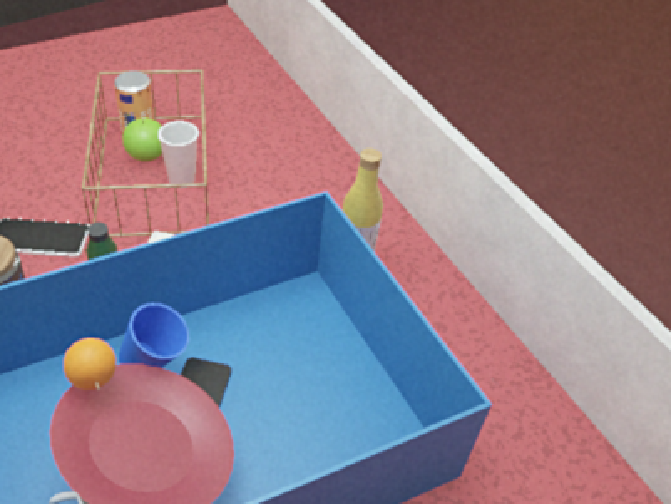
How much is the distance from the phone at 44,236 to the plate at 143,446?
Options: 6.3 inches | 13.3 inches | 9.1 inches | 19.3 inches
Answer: 19.3 inches
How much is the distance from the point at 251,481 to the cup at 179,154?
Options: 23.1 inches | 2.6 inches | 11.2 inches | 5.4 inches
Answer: 23.1 inches
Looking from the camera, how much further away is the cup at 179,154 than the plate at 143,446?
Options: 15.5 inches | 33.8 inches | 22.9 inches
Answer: 15.5 inches
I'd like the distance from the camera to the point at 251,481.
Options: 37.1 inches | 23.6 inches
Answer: 37.1 inches
